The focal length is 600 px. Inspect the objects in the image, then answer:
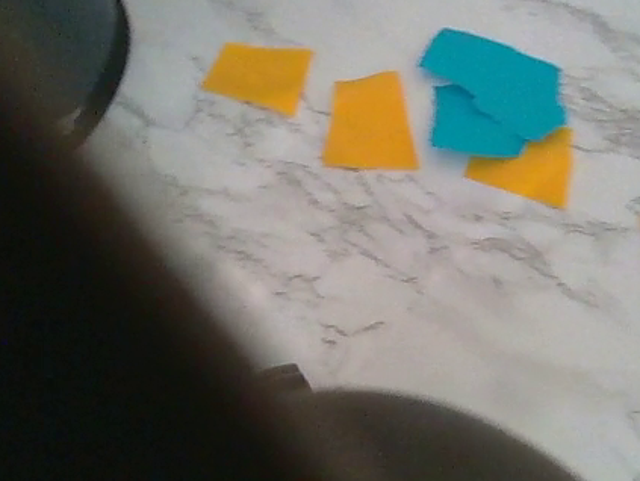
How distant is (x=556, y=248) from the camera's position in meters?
0.292

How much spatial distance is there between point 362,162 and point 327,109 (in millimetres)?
42

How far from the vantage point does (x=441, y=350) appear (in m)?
0.275

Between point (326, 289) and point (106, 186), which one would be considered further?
point (106, 186)

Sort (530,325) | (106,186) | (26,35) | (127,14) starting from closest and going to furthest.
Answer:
(530,325), (26,35), (106,186), (127,14)

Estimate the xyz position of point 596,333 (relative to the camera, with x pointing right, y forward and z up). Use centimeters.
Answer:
(12.8, 27.1, -4.3)

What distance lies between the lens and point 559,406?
258mm

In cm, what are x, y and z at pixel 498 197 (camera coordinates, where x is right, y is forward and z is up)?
(9.3, 30.7, 2.2)

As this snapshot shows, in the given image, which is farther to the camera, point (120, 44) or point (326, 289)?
point (120, 44)

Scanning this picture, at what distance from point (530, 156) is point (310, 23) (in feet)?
0.528

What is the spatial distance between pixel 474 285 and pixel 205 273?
0.135 metres

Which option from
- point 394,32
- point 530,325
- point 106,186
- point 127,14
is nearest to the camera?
point 530,325

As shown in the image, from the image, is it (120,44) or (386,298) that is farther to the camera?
(120,44)

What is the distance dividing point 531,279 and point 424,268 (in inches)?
2.05

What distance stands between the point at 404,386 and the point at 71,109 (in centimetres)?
23.9

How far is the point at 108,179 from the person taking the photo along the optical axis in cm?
34.0

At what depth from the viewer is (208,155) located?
0.340 m

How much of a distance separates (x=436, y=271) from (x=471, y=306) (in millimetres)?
24

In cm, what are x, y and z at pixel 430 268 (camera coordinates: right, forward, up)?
(5.5, 29.4, -1.4)

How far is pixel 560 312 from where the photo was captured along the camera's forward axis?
27.7cm

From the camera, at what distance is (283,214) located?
0.317 metres

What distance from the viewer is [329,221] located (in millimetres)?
312

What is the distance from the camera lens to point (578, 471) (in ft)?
0.807
